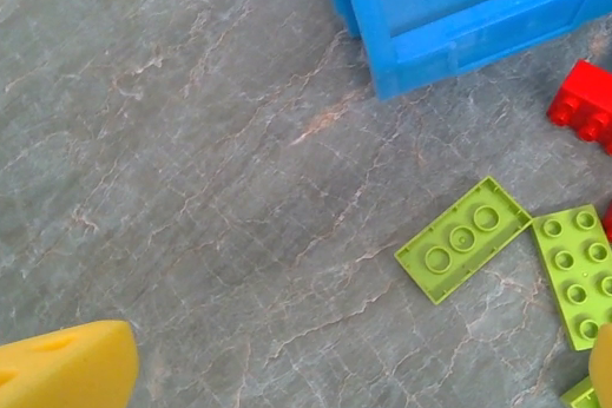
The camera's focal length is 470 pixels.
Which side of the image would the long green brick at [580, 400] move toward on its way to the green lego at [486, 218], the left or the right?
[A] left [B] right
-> [A] left
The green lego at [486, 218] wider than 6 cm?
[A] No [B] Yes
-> [A] No
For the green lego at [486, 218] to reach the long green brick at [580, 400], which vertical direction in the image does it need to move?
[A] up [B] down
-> [B] down
